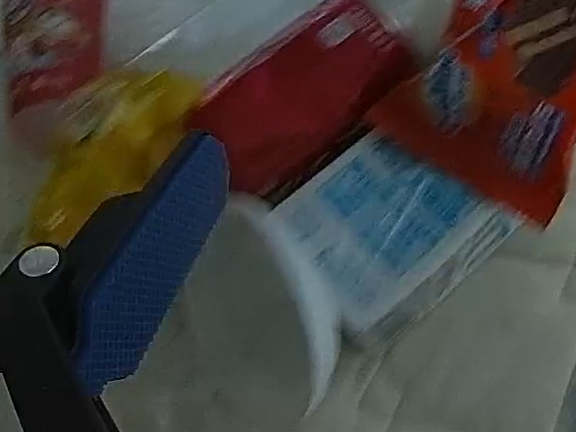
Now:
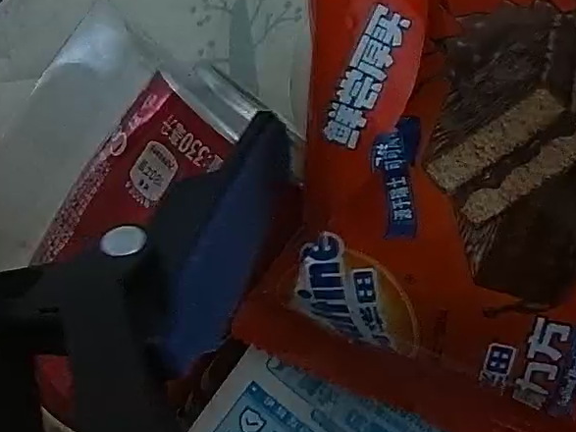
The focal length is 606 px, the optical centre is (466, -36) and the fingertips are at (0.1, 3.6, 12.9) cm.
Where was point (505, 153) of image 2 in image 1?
[540, 31]
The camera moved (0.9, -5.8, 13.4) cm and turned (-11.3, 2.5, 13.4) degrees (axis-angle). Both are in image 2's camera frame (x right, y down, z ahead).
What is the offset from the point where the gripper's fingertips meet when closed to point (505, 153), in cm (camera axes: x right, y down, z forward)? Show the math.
Match in image 1: (540, 31)
Lens distortion: small
With the camera's turn undone = (540, 31) rotated by (11.3, -2.5, -13.4) degrees = (513, -104)
Shift in y = -104 − 153 = -257 px
Pixels from centre = -104 − (-36) = -68 px
Depth = (focal length × move down − pixels from centre × move ahead) ÷ shift = (606 × (-5.8) − (-68) × 13.4) ÷ (-257) = (-3514.8 − (-911.2)) ÷ (-257) = -2603.6 ÷ (-257) = 10.1 cm
Right of the camera = (x − centre x) × depth ÷ focal length = (505 − 466) × 10.1 ÷ 606 = 0.6 cm
Down from the camera = (y − centre y) × depth ÷ focal length = (153 − (-36)) × 10.1 ÷ 606 = 3.1 cm
Offset = (right, down, depth) − fingertips = (0.6, 3.1, 10.1) − (0.1, 3.6, 12.9) = (0.5, -0.5, -2.8) cm
Between the fingers? maybe
